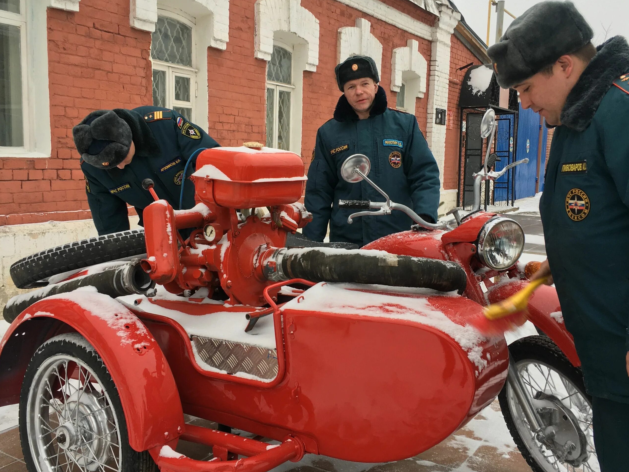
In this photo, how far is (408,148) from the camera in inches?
135

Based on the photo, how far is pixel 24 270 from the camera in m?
2.64

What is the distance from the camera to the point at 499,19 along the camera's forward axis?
15634mm

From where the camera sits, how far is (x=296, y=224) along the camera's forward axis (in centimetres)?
258

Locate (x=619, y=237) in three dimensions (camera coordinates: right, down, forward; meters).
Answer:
(0.78, 0.00, 1.43)

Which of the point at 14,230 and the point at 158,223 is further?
the point at 14,230

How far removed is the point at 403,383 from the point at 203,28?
611 cm

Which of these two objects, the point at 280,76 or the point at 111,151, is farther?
the point at 280,76

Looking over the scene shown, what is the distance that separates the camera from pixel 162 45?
6.59 m

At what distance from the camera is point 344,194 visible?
350 centimetres

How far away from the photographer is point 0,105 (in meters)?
5.19

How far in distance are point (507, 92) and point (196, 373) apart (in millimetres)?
14534

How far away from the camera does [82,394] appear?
2.33 meters

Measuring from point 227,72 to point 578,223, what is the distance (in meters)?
6.20

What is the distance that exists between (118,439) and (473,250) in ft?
5.12

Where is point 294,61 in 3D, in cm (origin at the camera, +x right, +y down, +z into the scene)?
(-30, -268, 862)

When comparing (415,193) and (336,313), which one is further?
(415,193)

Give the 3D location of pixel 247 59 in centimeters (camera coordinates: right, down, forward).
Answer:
(-88, -230, 733)

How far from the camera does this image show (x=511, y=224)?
7.09ft

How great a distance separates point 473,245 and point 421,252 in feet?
0.70

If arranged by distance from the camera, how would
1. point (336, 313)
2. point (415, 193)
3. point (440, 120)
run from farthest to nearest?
point (440, 120) → point (415, 193) → point (336, 313)

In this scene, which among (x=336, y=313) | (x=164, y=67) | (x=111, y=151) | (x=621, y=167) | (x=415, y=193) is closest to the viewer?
(x=621, y=167)

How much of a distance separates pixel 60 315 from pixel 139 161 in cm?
112
